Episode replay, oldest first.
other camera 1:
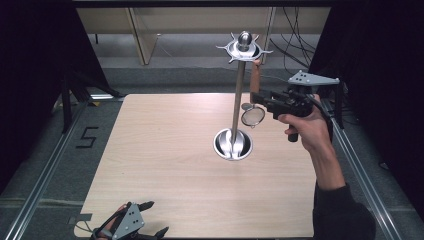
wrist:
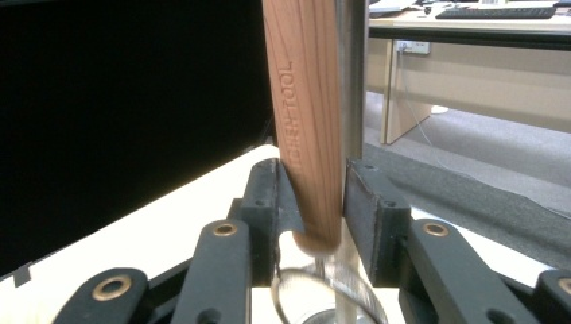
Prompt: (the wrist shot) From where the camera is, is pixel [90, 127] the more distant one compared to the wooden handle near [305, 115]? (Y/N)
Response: Y.

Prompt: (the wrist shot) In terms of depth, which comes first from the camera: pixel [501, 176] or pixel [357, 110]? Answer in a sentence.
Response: I'd say pixel [357, 110].

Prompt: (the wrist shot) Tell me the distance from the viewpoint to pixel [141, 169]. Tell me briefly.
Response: Estimated at 114.3 cm.

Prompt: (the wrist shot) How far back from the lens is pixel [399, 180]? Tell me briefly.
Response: Looks like 174.2 cm.

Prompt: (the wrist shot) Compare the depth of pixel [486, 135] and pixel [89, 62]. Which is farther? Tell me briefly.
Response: Pixel [486, 135], by depth.

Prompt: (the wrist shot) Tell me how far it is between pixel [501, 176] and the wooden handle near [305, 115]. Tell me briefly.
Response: Roughly 198.9 cm in a straight line.

